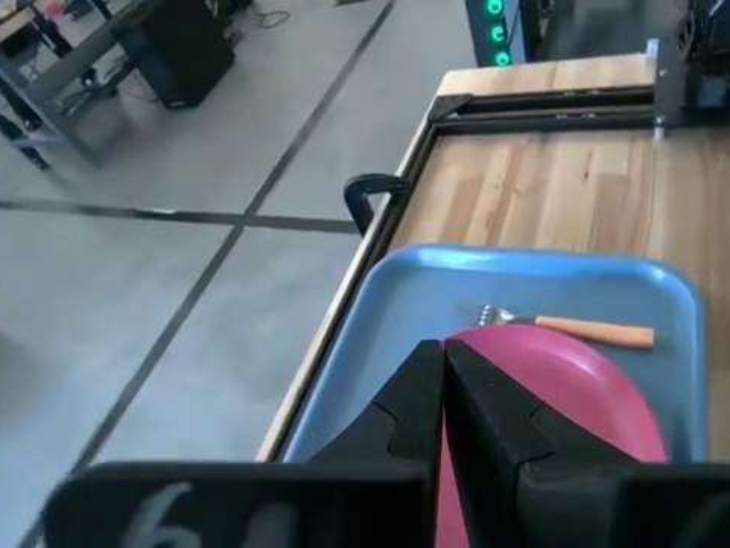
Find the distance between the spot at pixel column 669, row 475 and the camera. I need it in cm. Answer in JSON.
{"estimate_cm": 3.3}
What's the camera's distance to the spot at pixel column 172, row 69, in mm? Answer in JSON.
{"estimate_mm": 3316}
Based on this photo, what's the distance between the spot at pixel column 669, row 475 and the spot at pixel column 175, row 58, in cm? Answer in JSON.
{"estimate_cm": 379.4}
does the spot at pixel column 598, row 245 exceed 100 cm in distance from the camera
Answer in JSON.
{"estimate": false}
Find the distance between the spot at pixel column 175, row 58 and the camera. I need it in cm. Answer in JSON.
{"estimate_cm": 331.7}
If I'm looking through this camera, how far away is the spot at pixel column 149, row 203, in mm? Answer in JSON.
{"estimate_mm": 2792}
